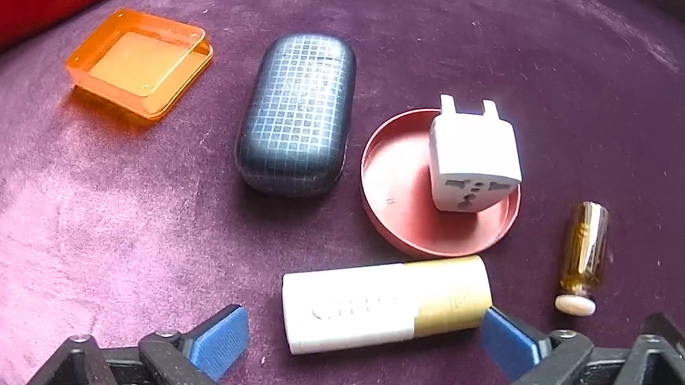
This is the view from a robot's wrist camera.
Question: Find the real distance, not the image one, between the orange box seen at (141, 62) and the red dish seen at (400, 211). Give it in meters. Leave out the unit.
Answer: 0.171

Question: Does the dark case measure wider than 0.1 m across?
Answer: Nope

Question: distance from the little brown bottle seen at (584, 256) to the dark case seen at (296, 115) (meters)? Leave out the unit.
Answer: 0.145

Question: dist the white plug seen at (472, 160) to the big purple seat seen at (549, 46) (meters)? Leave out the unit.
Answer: 0.160

